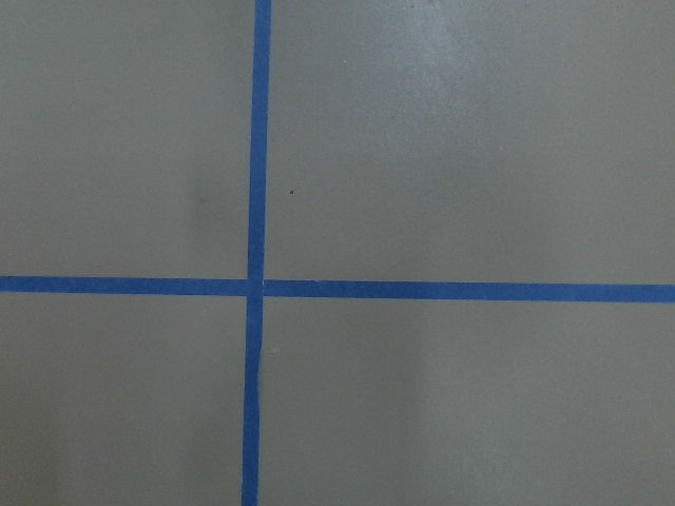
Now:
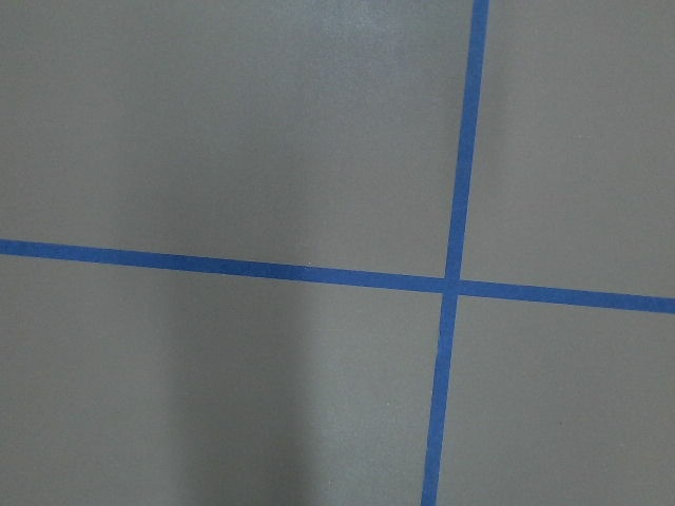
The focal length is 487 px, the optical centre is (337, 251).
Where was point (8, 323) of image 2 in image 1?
[433, 378]
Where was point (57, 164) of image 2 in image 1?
[482, 192]
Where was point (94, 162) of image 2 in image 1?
[525, 186]
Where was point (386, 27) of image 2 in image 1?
out of view
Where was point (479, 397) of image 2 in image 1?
out of view
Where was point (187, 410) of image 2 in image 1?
[657, 471]
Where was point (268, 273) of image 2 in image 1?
out of view
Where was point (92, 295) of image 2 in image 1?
[531, 339]
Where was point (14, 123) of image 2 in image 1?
[429, 150]
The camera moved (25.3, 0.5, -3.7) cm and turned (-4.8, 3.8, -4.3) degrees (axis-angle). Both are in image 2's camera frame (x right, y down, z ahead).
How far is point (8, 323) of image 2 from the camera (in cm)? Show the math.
In image 1: (433, 378)
Lens distortion: small
With the camera's turn undone = (433, 378) rotated by (4.8, -3.8, 4.3) degrees = (390, 340)
Shift in x = 390 - 8 = 382 px
Pixels from centre = 390 - 337 = 53 px
Depth = (focal length * move right - pixels from centre * move ahead) / shift = (487 * 25.3 - 53 * (-3.7)) / 382 = (12321.1 - (-196.1)) / 382 = 12517.2 / 382 = 32.8 cm
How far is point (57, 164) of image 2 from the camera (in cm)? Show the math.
In image 1: (482, 192)
Lens distortion: small
With the camera's turn undone = (482, 192) rotated by (4.8, -3.8, 4.3) degrees = (455, 161)
Shift in x = 455 - 57 = 398 px
Pixels from centre = 455 - 337 = 118 px
Depth = (focal length * move right - pixels from centre * move ahead) / shift = (487 * 25.3 - 118 * (-3.7)) / 398 = (12321.1 - (-436.6)) / 398 = 12757.7 / 398 = 32.1 cm
